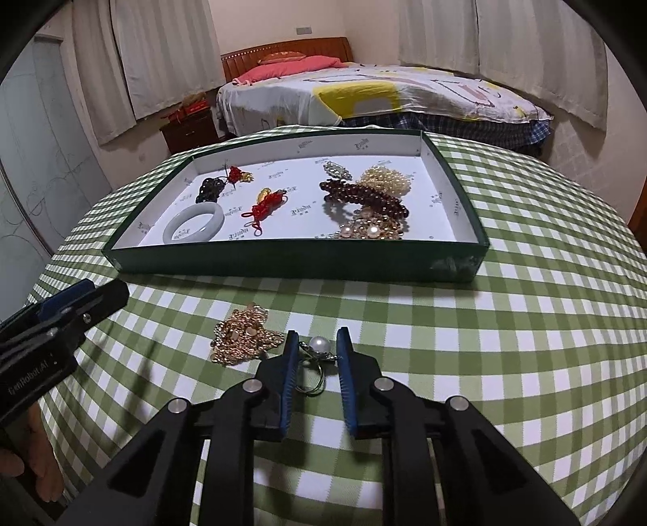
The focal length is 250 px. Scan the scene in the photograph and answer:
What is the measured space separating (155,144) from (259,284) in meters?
2.500

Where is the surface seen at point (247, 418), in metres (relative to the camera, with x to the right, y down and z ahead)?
(-0.020, 0.042, 0.063)

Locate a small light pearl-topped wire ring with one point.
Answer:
(318,346)

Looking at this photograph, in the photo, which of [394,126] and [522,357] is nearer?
[522,357]

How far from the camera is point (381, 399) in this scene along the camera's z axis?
7.0 centimetres

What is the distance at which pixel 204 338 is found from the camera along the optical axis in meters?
0.141

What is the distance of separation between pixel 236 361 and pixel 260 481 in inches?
2.68

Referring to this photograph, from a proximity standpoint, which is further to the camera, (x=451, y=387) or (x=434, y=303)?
(x=434, y=303)

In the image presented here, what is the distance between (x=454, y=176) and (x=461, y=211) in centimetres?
3.4

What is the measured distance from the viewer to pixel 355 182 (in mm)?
232

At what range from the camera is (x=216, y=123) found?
186.5 cm

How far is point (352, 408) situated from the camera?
6.9 centimetres

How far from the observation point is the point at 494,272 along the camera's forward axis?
14.0cm

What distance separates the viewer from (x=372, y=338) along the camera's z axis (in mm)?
128

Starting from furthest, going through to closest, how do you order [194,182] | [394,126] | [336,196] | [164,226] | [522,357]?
[394,126] > [194,182] > [164,226] > [336,196] > [522,357]

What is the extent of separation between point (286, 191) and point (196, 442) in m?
0.210

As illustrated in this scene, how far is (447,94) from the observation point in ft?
1.675

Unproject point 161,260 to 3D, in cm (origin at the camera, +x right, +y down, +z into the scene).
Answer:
(-12.2, -1.3, 16.9)
